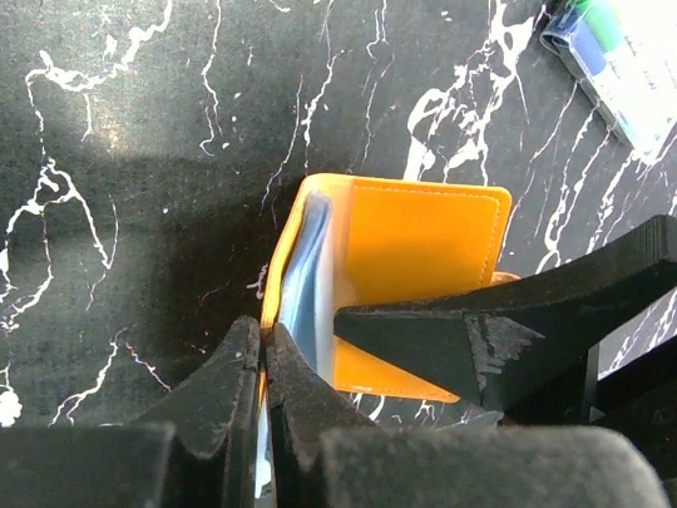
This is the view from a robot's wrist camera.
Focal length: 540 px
Operator: the depth at point (430, 410)?
Robot: Roughly 35.5 centimeters from the viewpoint.
Operator: Out of point (668, 48) and point (599, 13), which is closer in?
Robot: Closer: point (599, 13)
Operator: Determine whether point (388, 168) or point (73, 260) is closer to the camera.
Robot: Point (73, 260) is the nearer one.
Operator: Guess how far point (277, 274) is from the lens.
Robot: I'd say 15.1 centimeters.
Operator: camera to point (579, 345) distance pls
Robot: It's about 18.7 centimeters away.
